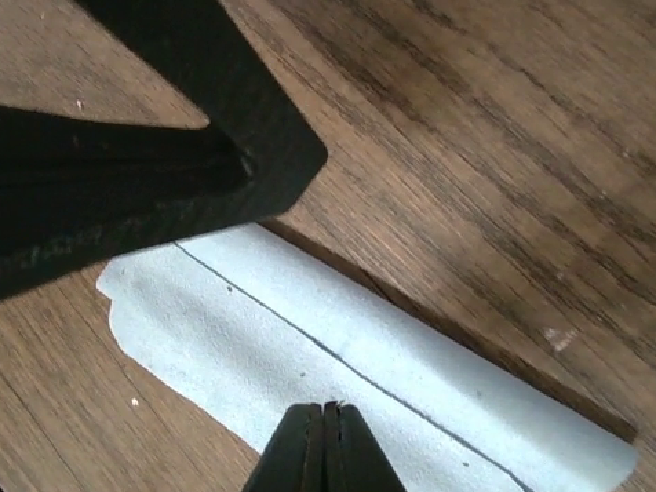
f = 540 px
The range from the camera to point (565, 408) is 114mm.
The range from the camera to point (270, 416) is 145mm.
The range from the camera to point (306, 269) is 133mm.
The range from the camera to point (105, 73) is 152mm.
